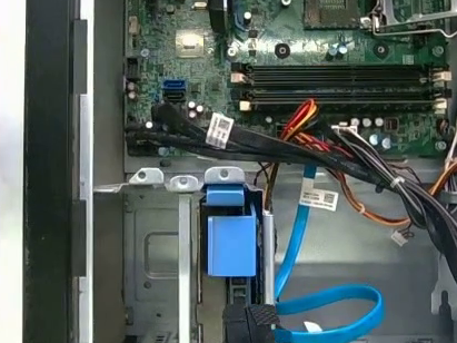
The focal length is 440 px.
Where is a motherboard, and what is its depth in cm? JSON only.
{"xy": [255, 0], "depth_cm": 34.0}
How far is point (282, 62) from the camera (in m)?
0.337
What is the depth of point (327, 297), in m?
0.231
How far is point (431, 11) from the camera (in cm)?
33.3
